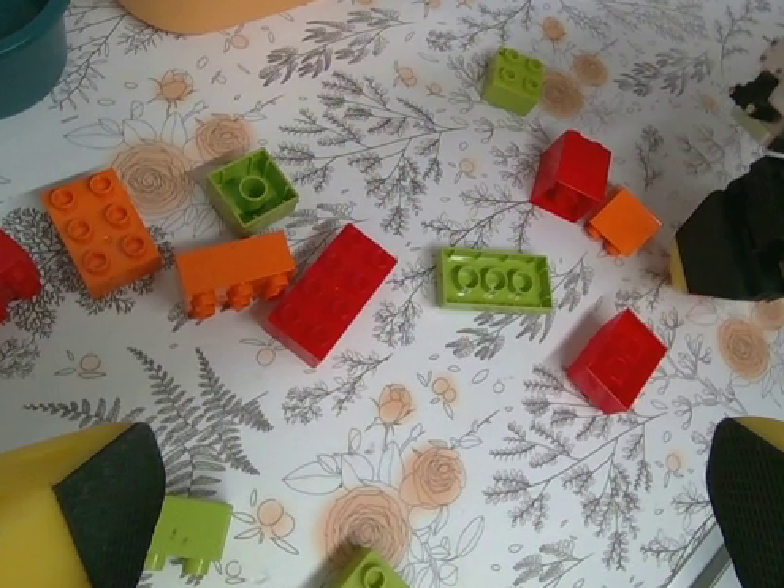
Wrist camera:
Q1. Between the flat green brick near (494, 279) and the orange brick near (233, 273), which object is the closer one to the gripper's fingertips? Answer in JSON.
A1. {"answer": "orange brick"}

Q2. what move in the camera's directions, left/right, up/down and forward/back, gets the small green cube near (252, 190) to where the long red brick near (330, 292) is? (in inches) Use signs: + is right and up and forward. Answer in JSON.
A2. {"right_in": 1.6, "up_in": -1.9, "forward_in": -0.5}

